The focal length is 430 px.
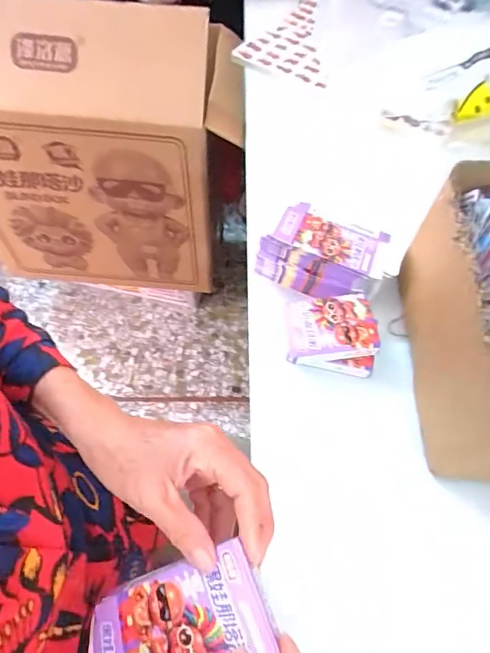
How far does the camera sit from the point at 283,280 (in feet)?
1.693

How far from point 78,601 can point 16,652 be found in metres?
0.060

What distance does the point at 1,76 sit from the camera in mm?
689

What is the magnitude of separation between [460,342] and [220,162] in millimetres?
594

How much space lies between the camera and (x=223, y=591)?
9.86 inches

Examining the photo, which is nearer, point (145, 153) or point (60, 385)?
point (60, 385)

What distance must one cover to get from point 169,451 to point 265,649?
122 millimetres

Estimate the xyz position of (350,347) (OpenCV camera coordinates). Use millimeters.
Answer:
(107, 22, 434)

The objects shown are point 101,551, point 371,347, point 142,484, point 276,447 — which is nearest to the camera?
point 142,484

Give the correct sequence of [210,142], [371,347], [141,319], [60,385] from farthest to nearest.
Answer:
[141,319]
[210,142]
[371,347]
[60,385]

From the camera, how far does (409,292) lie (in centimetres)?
48.3

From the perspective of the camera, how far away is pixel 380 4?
2.447 ft

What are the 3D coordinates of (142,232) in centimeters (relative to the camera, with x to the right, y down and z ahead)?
(-22.4, -20.5, 93.5)

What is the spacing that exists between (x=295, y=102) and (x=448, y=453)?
645 mm

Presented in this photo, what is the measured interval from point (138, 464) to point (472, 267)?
0.293 m

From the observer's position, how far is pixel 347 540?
1.420 ft

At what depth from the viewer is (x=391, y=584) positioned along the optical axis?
40.3 centimetres

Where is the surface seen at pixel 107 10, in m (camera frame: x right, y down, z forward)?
(-0.205, -0.471, 0.646)

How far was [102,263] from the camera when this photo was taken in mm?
1030

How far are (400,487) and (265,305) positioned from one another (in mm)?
250

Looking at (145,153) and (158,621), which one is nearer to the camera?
(158,621)

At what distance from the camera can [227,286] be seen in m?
1.277

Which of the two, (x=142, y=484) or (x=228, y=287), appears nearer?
(x=142, y=484)
